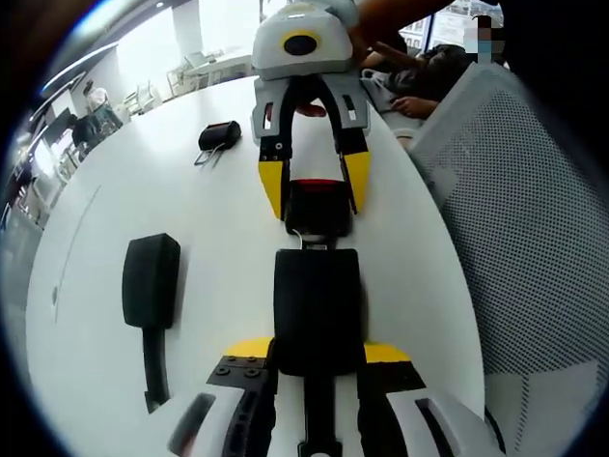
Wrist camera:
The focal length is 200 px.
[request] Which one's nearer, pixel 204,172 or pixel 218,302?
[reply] Pixel 218,302.
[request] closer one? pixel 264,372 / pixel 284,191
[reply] Pixel 264,372.
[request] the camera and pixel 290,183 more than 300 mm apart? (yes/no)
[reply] No.
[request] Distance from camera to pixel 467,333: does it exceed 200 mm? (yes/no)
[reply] No.
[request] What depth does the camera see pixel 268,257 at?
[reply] ~151 mm.
